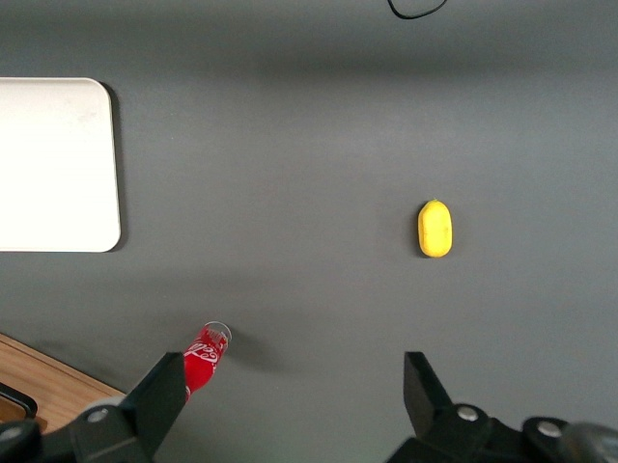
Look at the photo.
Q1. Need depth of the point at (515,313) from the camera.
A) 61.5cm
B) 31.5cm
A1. A

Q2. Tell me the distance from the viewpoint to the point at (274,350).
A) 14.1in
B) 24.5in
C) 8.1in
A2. B

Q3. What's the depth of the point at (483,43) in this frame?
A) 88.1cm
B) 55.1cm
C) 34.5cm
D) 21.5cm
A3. B

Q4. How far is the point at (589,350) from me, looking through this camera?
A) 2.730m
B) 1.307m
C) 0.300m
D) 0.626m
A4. D

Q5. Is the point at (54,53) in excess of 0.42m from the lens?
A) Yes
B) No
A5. A

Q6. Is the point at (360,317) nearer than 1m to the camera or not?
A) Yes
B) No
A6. A

